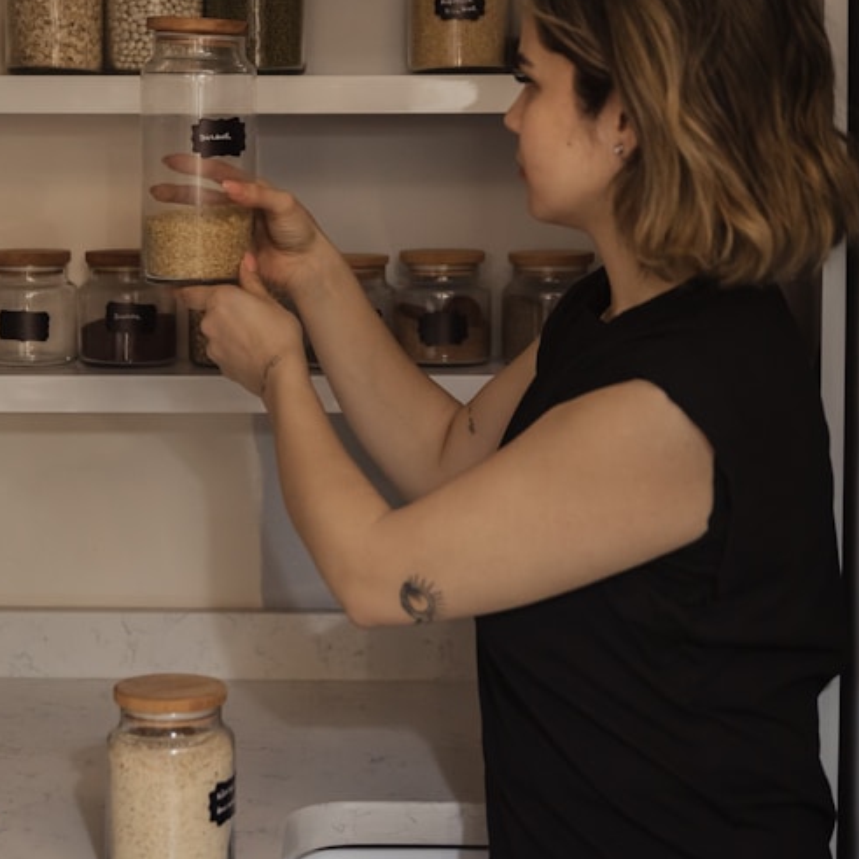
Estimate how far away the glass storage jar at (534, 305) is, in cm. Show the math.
Endpoints: (589, 251), (503, 361)
Real span ≈ 15.1 cm
Span in the image = √((589 - 503)² + (361 - 251)²) = 140 px
Focal length ≈ 1870 px
Distance = focal length · real span / span in the image = 1870 · 15.1 / 140 = 201.7 cm
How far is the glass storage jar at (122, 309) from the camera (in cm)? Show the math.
Endpoints: (127, 248), (127, 371)
Real span ≈ 13.2 cm
Span in the image = 371 - 248 = 123 px
Distance = focal length · real span / span in the image = 1870 · 13.2 / 123 = 200.7 cm
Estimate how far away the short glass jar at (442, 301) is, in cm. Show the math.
Endpoints: (442, 248), (442, 370)
Real span ≈ 13.1 cm
Span in the image = 370 - 248 = 122 px
Distance = focal length · real span / span in the image = 1870 · 13.1 / 122 = 200.8 cm
